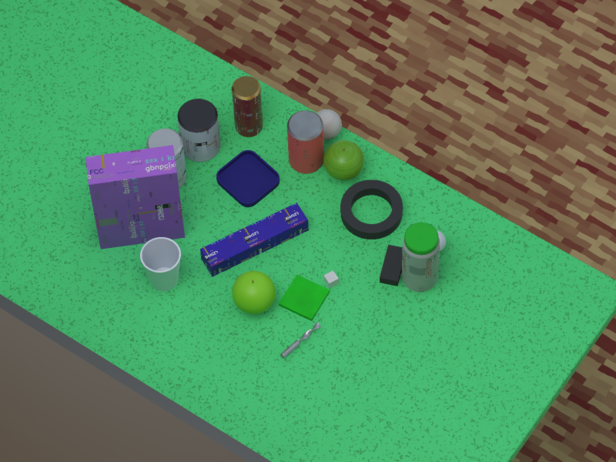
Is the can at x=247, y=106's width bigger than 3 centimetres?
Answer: Yes
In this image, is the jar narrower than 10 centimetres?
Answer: Yes
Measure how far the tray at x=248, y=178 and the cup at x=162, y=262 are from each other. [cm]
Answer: 24
